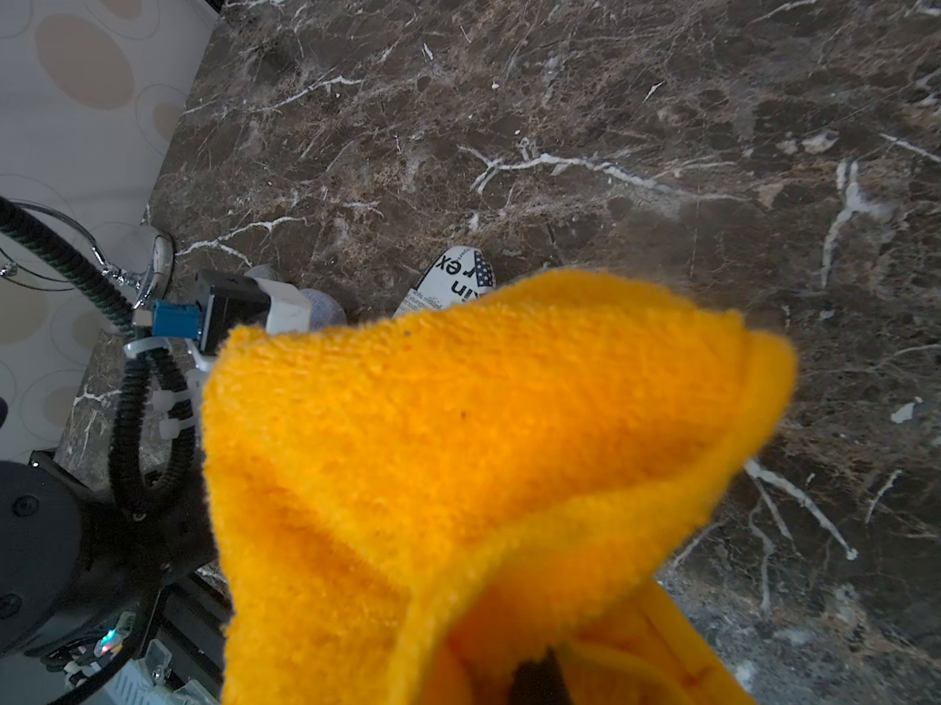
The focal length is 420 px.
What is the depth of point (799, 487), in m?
0.21
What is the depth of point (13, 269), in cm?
53.6
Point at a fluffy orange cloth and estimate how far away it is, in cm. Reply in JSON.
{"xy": [463, 469], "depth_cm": 6.2}
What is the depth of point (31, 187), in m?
0.56
